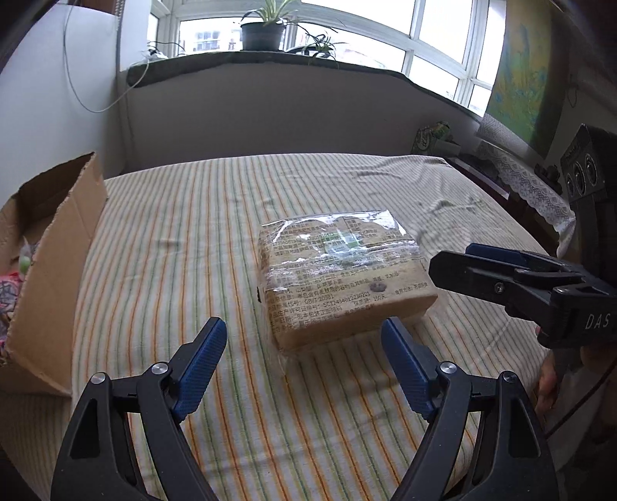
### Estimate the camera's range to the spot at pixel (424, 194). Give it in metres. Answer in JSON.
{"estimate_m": 0.31}

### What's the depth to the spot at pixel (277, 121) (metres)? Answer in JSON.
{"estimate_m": 0.64}

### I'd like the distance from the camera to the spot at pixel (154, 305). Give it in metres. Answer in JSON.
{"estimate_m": 0.13}

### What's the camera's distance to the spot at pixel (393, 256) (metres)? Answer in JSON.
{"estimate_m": 0.14}

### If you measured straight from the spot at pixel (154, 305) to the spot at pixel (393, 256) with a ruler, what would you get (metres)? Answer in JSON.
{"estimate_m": 0.16}

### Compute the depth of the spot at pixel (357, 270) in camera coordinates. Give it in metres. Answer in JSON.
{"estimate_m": 0.13}

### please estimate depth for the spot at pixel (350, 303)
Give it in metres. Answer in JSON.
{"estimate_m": 0.12}

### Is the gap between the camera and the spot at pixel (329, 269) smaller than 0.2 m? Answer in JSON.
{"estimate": true}

